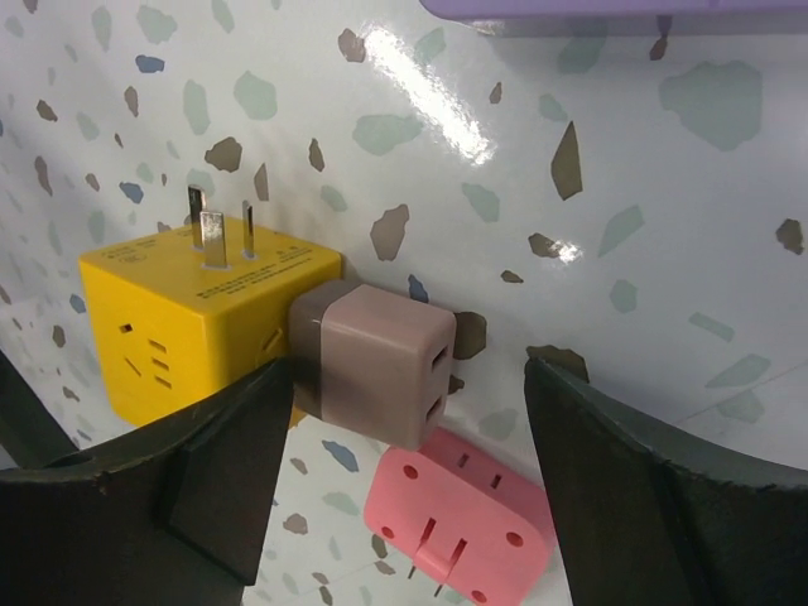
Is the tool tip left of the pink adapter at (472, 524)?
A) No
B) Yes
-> B
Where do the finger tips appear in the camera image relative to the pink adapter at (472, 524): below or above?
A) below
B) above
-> B
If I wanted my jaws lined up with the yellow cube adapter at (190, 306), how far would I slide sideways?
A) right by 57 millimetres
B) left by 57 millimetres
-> B
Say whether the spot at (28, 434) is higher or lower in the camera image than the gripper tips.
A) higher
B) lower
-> B
